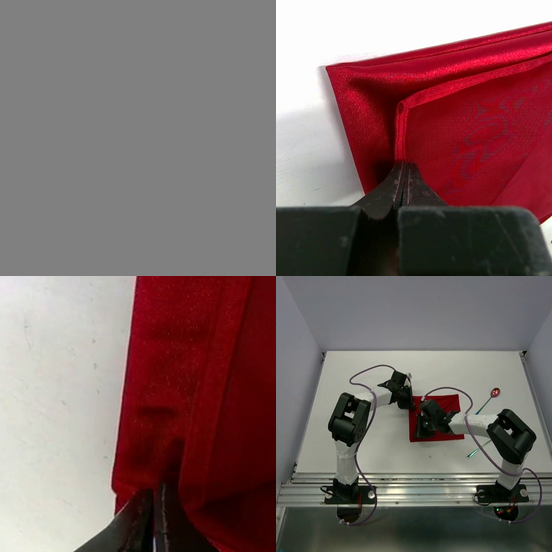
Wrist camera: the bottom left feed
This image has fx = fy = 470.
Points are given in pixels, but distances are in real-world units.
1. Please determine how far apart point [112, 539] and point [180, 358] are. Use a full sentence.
Taking depth into account, point [112, 539] and point [180, 358] are 5.5 cm apart.
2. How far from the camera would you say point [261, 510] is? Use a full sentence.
Judging by eye, point [261, 510] is 13.2 cm from the camera.
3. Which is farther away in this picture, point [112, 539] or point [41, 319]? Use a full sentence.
Between point [112, 539] and point [41, 319], the greater distance from the camera belongs to point [41, 319].
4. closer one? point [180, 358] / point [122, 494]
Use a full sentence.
Point [180, 358] and point [122, 494] differ in depth, and the closer of them is point [180, 358].
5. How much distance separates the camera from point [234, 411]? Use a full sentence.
In this image, the depth of point [234, 411] is roughly 12.4 cm.
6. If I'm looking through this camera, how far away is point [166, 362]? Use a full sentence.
The z-distance from the camera to point [166, 362] is 13.1 cm.
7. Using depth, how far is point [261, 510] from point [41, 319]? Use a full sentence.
The segment joining point [261, 510] and point [41, 319] has a length of 10.0 cm.
